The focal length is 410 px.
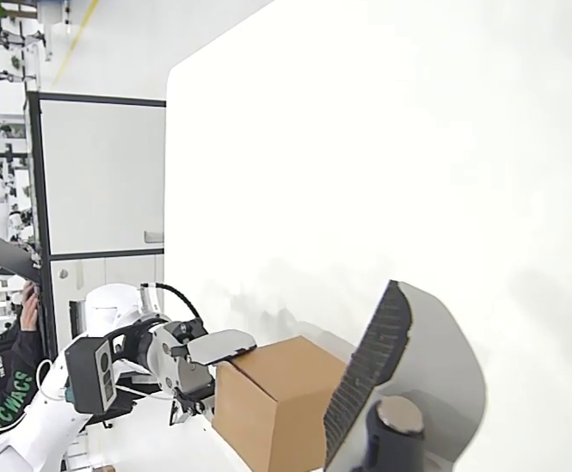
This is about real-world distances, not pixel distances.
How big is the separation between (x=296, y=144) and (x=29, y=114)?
67.4cm

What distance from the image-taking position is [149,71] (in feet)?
9.11

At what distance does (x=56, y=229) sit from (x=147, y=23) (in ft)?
8.00

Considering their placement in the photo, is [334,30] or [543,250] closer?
[543,250]

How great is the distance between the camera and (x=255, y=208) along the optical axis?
514 mm

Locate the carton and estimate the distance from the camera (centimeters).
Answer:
(271, 410), 28.4 centimeters

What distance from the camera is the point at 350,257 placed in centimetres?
38.6

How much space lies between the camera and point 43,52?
16.425 ft

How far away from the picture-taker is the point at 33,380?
103.0cm

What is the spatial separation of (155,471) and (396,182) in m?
3.60

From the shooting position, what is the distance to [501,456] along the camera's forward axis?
0.28 m

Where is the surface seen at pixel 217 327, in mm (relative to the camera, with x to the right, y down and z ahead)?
(-105, 134, 596)

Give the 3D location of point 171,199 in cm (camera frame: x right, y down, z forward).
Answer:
(-21.0, -6.8, 73.2)

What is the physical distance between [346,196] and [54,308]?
32.85 inches

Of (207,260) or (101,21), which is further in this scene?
(101,21)

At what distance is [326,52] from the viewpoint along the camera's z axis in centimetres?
40.9

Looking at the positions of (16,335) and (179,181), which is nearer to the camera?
(179,181)

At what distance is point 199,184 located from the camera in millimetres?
640
